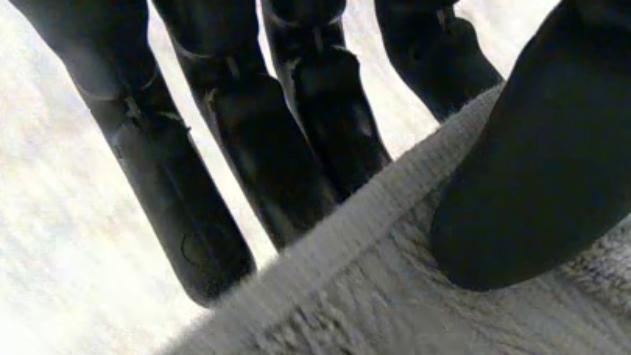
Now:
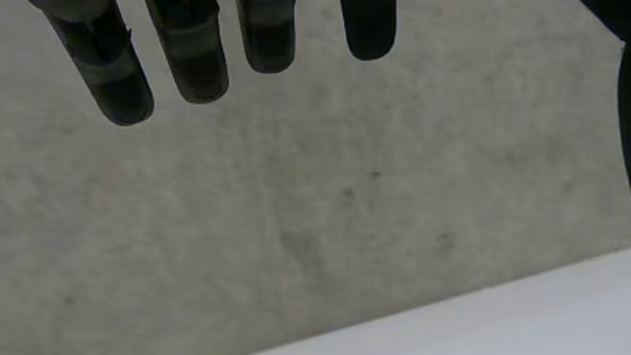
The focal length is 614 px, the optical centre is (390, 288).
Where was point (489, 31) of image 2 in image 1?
out of view
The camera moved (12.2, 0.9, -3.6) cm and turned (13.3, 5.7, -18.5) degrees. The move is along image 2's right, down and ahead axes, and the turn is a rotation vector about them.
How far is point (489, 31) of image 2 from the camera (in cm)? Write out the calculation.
Same point in image 1: out of view, so can't triangulate
Depth ≈ 75.6 cm
